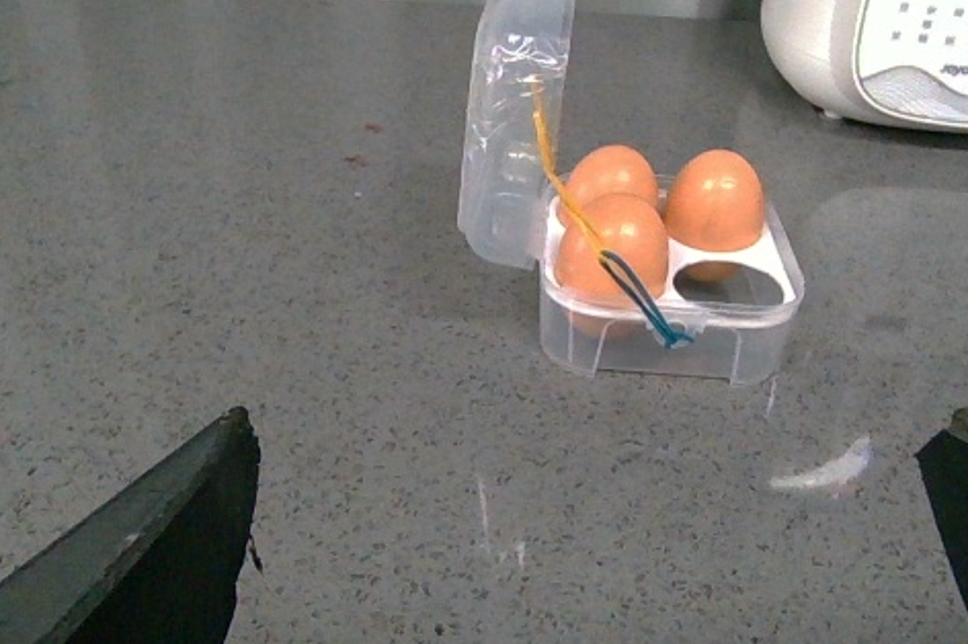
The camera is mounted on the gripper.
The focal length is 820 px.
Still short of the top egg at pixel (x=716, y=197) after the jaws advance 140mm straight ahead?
Yes.
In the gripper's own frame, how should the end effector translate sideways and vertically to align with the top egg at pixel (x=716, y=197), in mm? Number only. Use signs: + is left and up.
(-72, -72)
